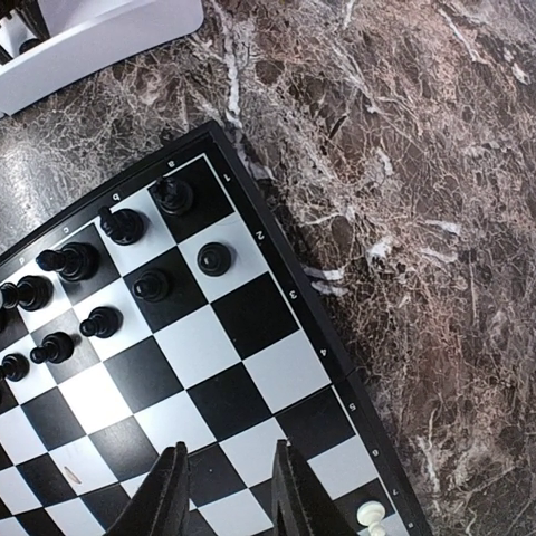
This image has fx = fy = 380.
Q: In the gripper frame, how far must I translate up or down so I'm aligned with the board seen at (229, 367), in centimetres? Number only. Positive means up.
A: -3.3
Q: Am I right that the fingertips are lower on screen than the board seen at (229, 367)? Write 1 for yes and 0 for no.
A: 1
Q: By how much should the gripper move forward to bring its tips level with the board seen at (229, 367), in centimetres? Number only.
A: 7.9
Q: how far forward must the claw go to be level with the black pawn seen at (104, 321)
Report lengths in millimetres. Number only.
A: 83
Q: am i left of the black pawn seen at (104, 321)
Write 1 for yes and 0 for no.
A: 0
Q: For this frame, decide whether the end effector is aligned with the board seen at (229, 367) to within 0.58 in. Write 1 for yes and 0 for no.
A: 0
